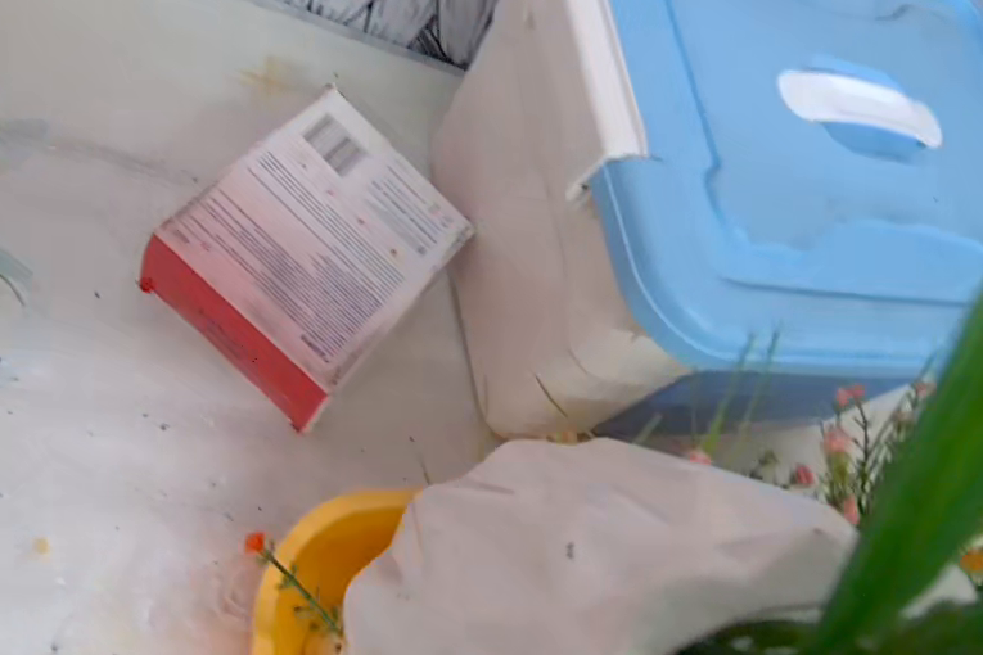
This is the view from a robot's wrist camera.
Query: To push the blue lid out of the shot without it ever being centred, should the camera turn right or left?
Result: left
Query: Pushing the blue lid from its left side in the image, would it travel toward the edge or the middle of the photo?
Result: the edge
